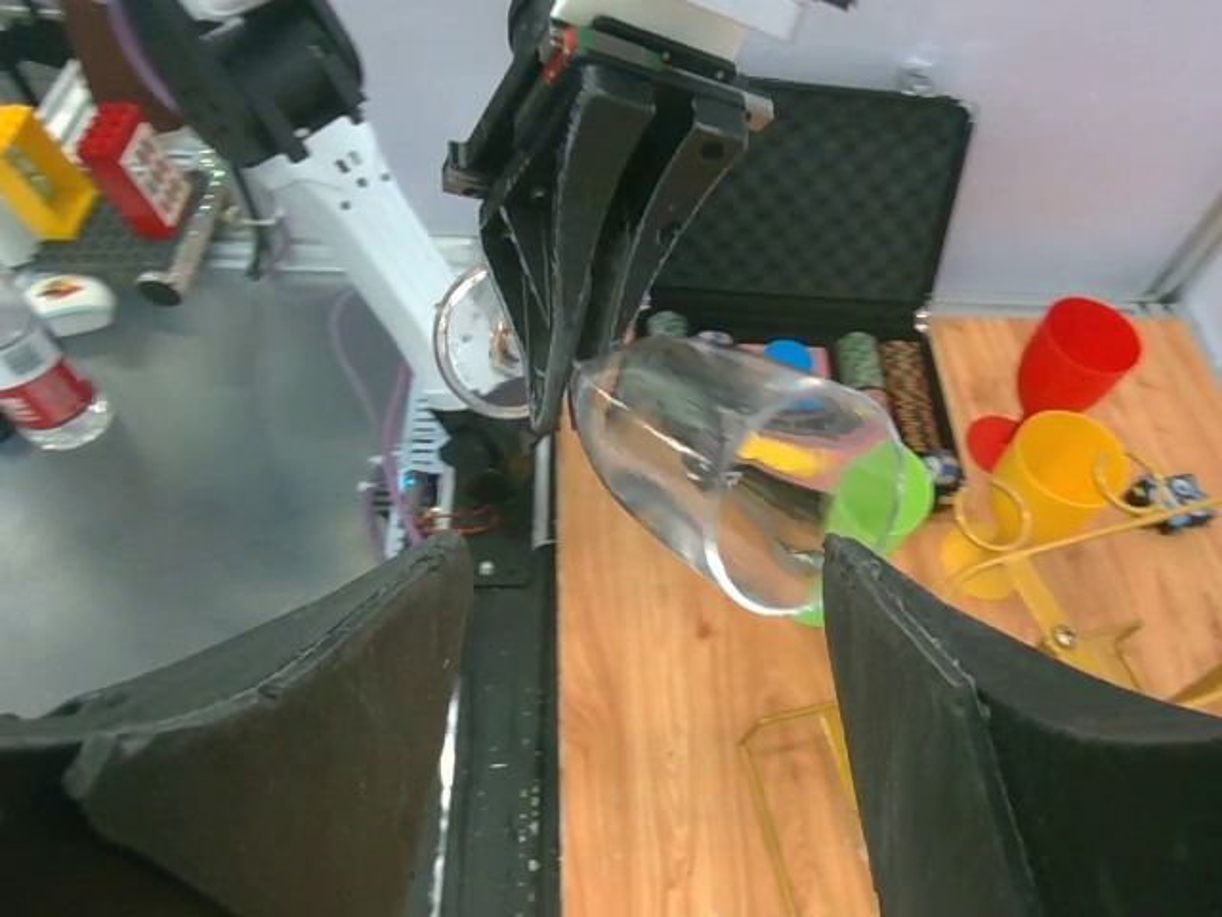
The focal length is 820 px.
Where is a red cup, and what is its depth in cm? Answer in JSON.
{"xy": [1083, 352], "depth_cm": 70.1}
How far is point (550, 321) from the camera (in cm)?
28.3
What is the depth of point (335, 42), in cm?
47.7
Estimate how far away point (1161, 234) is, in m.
0.924
